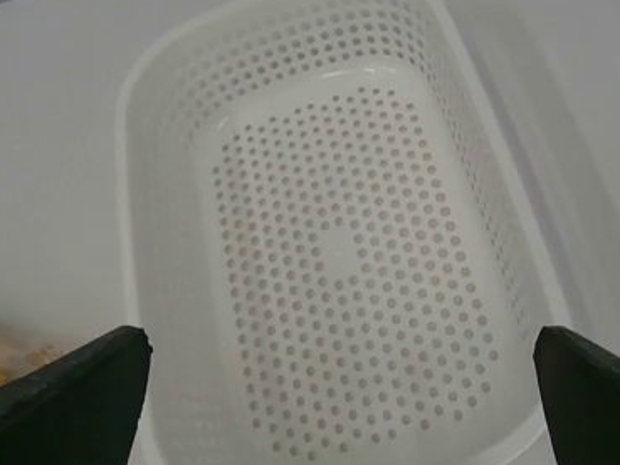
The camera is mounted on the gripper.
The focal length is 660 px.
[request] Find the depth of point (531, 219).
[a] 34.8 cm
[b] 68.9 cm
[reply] [a]
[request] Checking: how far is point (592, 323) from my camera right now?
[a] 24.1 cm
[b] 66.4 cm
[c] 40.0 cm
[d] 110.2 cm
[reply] [c]
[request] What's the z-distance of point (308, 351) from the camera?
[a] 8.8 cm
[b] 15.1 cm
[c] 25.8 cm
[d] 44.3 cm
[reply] [d]
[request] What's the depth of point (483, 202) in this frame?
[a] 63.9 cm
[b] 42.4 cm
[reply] [b]
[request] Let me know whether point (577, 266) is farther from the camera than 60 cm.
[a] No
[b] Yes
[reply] [a]
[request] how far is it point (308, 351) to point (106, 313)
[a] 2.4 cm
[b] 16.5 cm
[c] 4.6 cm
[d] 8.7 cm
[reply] [b]
